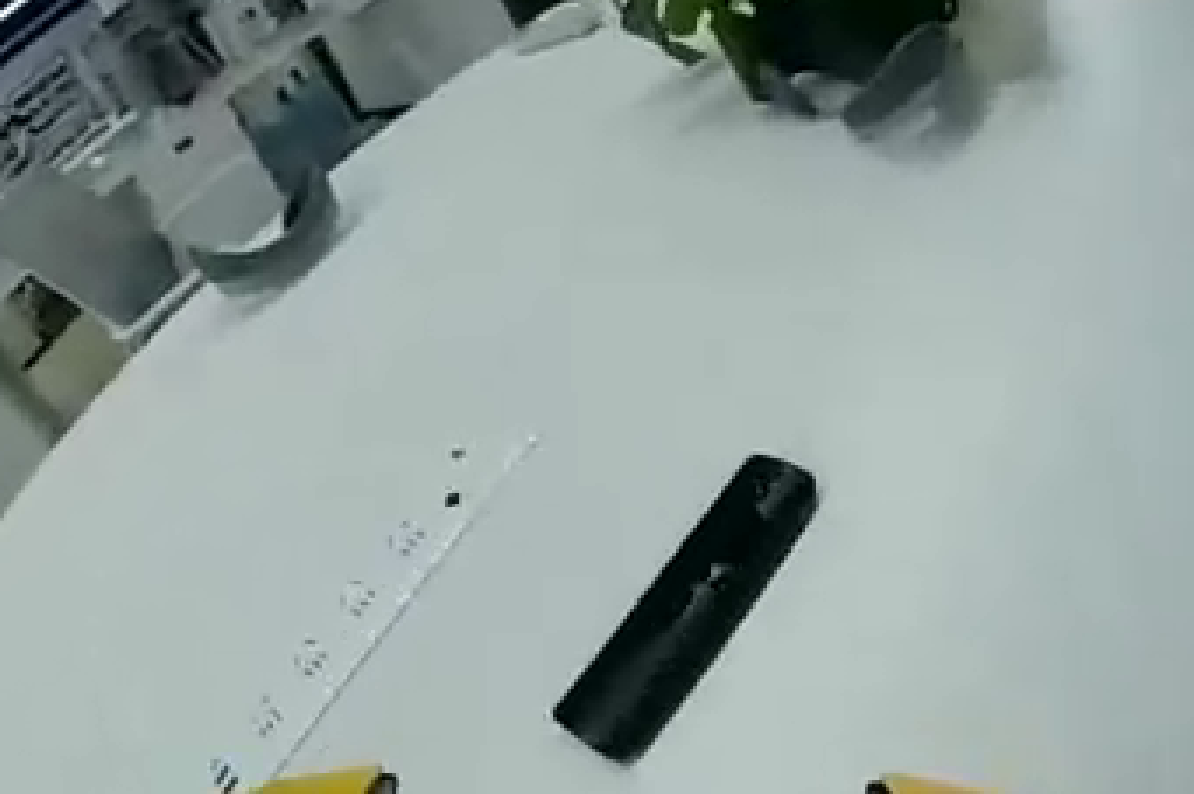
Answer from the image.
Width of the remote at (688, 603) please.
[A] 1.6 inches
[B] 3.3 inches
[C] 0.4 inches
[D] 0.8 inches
[A] 1.6 inches
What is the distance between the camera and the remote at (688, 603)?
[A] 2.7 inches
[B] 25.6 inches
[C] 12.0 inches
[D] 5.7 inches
[C] 12.0 inches
